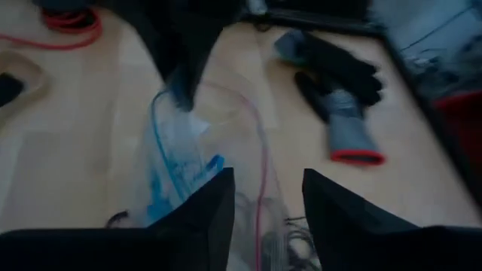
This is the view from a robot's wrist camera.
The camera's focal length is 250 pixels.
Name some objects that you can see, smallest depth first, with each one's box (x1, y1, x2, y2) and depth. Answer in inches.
- black cable: [105, 211, 129, 228]; 9.6 in
- beige tape roll: [0, 50, 47, 129]; 11.1 in
- red cable: [0, 9, 102, 50]; 13.1 in
- gray black work glove: [294, 72, 385, 166]; 13.6 in
- red cable: [209, 83, 268, 271]; 14.2 in
- gray black work glove: [274, 29, 383, 106]; 15.7 in
- black cable: [253, 14, 273, 32]; 18.2 in

